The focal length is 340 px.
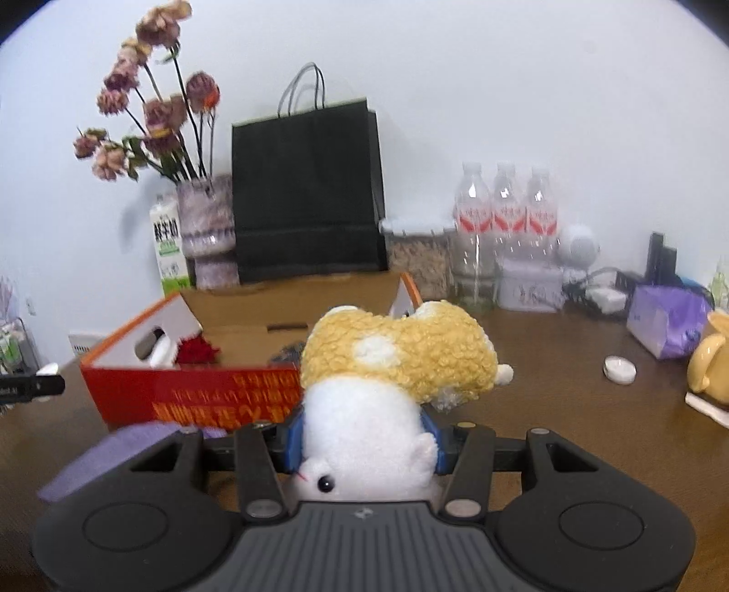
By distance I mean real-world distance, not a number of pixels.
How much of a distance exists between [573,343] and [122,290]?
1075 millimetres

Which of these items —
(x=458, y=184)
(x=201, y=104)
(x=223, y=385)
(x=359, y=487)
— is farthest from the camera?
(x=458, y=184)

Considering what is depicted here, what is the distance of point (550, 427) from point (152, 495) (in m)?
0.280

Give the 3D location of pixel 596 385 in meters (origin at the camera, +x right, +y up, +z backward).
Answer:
(0.236, -0.058, -0.286)

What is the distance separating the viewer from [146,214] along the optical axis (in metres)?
0.692

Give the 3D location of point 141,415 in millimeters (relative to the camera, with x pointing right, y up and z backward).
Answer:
(-204, -79, -253)

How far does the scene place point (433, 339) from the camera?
138 mm

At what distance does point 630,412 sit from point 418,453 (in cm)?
27.5

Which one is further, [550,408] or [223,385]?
[550,408]

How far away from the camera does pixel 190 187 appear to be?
0.512 meters

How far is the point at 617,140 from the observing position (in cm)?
43.6

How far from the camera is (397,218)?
1.880 ft

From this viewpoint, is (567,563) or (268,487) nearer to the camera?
(567,563)

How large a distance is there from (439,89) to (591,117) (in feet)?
0.969

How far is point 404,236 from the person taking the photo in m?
0.497

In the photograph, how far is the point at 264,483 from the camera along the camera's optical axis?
0.212 feet

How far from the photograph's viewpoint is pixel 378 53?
469mm

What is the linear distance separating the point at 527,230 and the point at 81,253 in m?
1.229

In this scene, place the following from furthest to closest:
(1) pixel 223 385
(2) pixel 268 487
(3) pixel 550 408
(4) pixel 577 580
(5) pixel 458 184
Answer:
(5) pixel 458 184 → (3) pixel 550 408 → (1) pixel 223 385 → (2) pixel 268 487 → (4) pixel 577 580

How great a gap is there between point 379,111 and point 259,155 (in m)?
0.229

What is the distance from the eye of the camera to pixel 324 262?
540 millimetres

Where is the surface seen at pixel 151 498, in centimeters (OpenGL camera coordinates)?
(-4.2, -3.3, -5.1)

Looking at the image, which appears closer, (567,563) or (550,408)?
(567,563)
